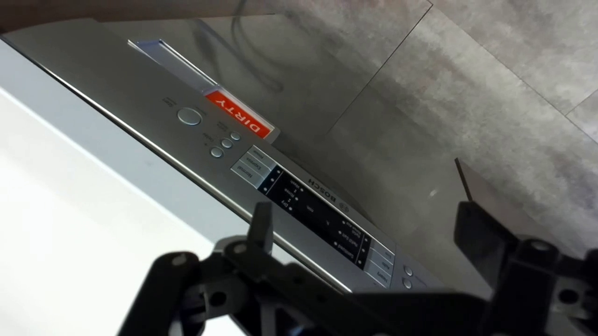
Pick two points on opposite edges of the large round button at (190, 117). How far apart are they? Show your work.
True size ≈ 2.2 cm
Edges: (178, 111), (200, 122)
Size in the image = √((200 − 178)² + (122 − 111)²) = 25 px
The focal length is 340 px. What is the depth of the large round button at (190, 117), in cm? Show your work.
Depth = focal length × true size / size in the image = 340 × 2.2 / 25 = 29.9 cm
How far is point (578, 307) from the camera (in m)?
0.114
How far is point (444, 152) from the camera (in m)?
0.951
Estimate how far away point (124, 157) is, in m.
0.247
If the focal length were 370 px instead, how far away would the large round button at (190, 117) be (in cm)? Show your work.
Depth = focal length × true size / size in the image = 370 × 2.2 / 25 = 32.6 cm
